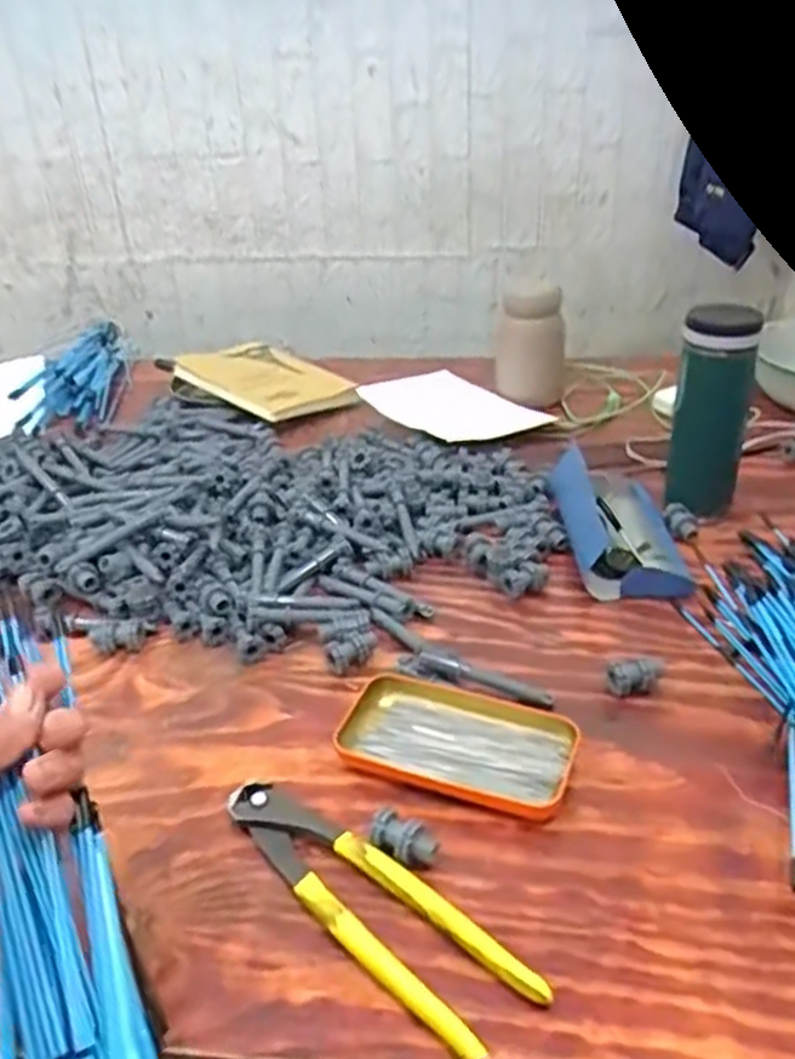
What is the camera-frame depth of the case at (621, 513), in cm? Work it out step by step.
Opposite edges: (576, 445), (646, 599)
Actual size across the view ≈ 14.8 cm
Size in pixels = √((646 - 576)² + (599 - 445)²) = 169 px
Focal length ≈ 840 px
Depth = focal length · actual size / size in pixels = 840 · 14.8 / 169 = 73.6 cm
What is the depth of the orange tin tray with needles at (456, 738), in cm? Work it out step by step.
Opposite edges: (344, 718), (570, 777)
Actual size across the view ≈ 14.9 cm
Size in pixels = √((570 - 344)² + (777 - 718)²) = 234 px
Depth = focal length · actual size / size in pixels = 840 · 14.9 / 234 = 53.5 cm
